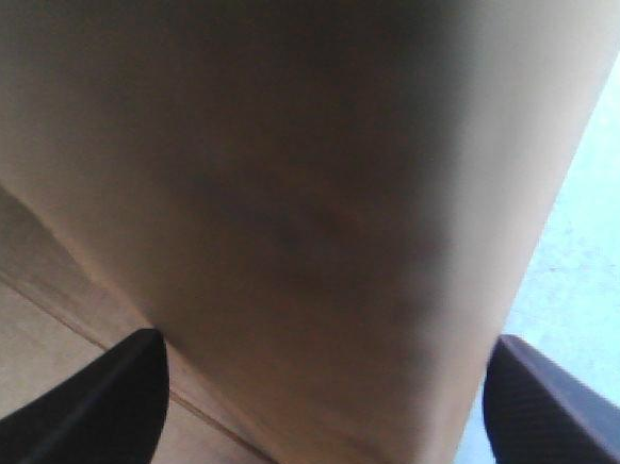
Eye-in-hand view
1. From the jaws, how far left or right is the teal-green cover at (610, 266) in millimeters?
Right: 111 mm.
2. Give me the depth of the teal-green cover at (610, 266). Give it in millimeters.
206 mm.
